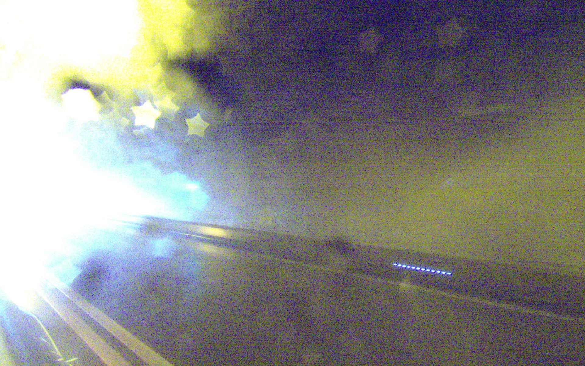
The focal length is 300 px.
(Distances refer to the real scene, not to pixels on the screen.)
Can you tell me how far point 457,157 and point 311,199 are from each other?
136 inches

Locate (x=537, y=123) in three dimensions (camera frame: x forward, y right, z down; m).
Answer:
(4.84, 3.97, -0.90)

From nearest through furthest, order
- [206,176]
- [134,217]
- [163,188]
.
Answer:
[206,176] → [163,188] → [134,217]

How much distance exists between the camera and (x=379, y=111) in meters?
6.59

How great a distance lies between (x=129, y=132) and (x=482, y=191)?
14.7 meters

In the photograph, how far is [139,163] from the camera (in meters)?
14.7

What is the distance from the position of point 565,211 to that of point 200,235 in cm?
980

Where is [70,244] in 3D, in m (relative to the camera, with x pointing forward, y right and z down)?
(8.26, -5.91, 1.64)

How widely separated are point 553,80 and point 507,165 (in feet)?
4.57

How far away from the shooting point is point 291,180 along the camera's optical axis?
8337mm

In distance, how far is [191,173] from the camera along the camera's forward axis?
11.7 m

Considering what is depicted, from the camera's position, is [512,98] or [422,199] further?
[422,199]

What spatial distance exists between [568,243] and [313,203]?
482cm

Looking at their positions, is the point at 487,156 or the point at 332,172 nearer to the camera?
the point at 487,156

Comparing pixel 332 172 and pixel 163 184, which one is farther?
pixel 163 184

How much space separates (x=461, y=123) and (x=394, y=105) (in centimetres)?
134

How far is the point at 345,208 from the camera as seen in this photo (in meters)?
7.09

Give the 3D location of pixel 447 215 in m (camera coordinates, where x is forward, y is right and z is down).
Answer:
(5.70, 2.99, 0.60)

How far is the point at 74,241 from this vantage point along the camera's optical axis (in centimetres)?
853

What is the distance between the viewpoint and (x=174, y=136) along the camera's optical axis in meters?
12.1

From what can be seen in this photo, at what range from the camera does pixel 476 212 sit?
538 cm

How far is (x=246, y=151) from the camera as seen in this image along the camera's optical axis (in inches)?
374

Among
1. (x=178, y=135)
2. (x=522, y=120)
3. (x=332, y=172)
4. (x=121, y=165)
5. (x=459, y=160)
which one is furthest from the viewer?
(x=121, y=165)
